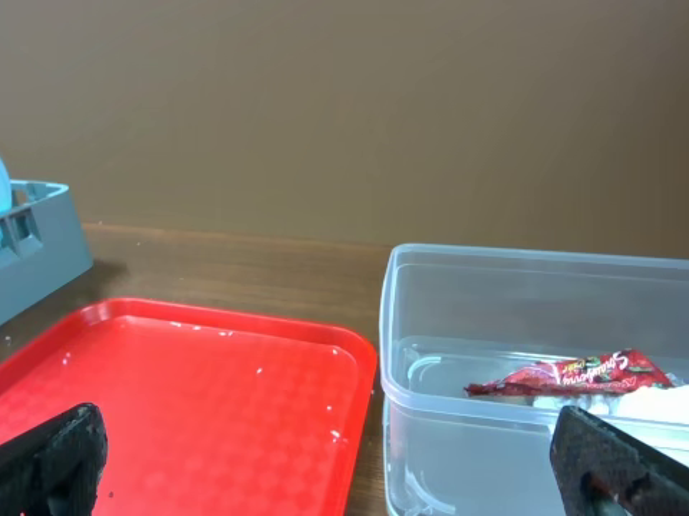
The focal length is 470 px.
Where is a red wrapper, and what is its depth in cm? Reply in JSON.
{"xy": [622, 371], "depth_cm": 34.3}
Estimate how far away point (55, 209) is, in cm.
50.3
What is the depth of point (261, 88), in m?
0.579
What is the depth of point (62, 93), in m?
0.633
